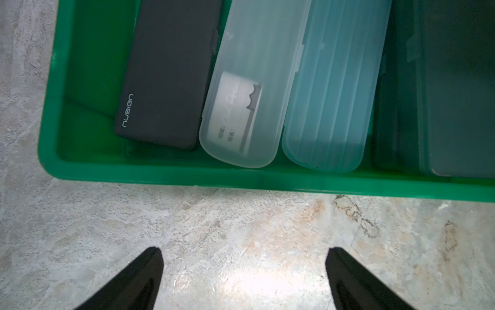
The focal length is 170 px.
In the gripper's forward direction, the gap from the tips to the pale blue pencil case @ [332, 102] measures 10 cm.
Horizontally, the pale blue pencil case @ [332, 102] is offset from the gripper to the right.
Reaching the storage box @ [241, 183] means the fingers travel 0 cm left, 2 cm up and 3 cm forward.
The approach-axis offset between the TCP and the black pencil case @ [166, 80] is 10 cm.
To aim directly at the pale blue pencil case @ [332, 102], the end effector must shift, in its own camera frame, up.
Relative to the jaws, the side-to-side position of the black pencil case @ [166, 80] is 7 cm left.
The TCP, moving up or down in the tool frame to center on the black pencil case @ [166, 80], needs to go 7 cm up.
